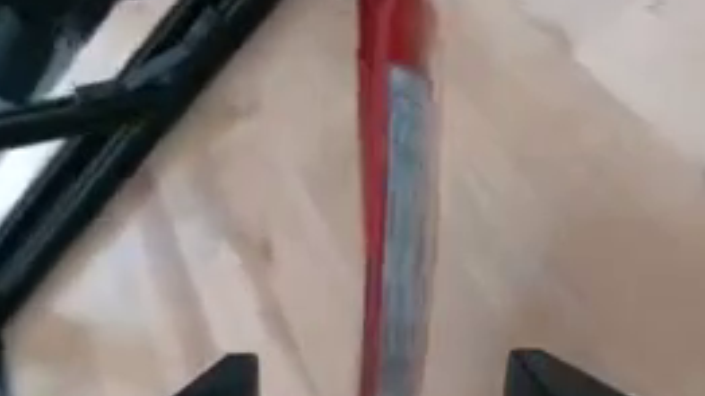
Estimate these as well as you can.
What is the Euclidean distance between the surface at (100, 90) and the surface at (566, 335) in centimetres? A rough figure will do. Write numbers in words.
Thirty-six centimetres.

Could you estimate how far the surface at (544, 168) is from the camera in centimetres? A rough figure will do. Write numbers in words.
Thirty-eight centimetres.

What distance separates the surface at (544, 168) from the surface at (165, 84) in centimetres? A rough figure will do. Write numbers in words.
Twenty-nine centimetres.

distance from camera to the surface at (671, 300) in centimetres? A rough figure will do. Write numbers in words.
Thirty-two centimetres.

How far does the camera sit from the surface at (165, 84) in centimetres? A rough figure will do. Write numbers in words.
Fifty-seven centimetres.

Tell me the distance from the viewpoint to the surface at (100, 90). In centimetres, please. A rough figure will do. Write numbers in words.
Fifty-six centimetres.

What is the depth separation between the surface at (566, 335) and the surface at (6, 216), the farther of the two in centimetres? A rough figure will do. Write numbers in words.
Thirty-two centimetres.

